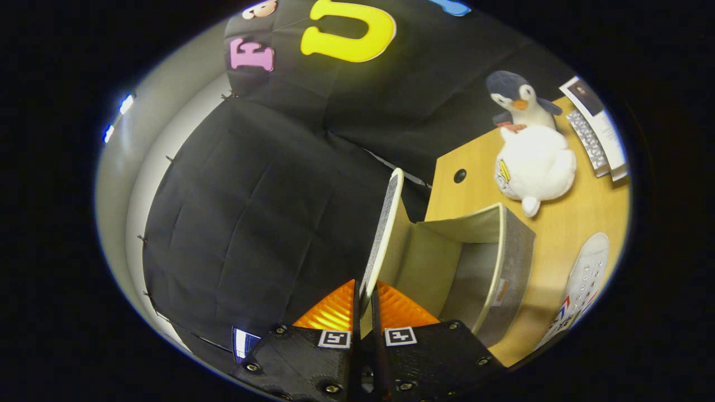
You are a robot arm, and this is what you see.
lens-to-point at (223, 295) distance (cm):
63.7
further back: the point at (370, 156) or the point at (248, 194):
point at (370, 156)
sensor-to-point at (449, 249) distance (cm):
35.1
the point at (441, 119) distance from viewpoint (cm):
57.4
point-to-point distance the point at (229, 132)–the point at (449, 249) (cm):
122.0
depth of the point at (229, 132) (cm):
77.4
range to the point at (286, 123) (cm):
88.9
